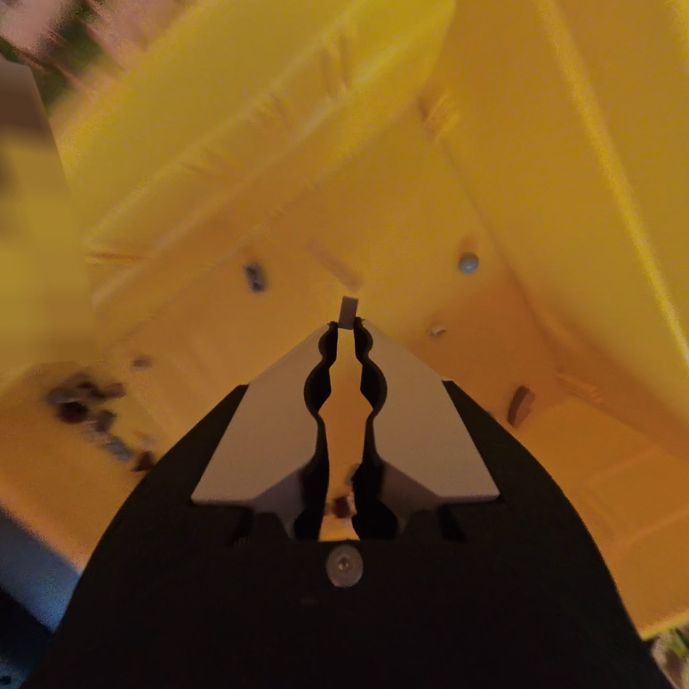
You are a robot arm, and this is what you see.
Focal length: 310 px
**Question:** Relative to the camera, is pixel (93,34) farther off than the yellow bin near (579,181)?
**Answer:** yes

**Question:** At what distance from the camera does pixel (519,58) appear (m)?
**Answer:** 0.091 m

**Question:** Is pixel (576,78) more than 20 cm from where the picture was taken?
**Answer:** no

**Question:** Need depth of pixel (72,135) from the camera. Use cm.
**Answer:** 6.5 cm

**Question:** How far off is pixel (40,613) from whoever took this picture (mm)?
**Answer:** 242 mm

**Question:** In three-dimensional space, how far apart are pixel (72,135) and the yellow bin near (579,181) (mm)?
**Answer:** 135 mm

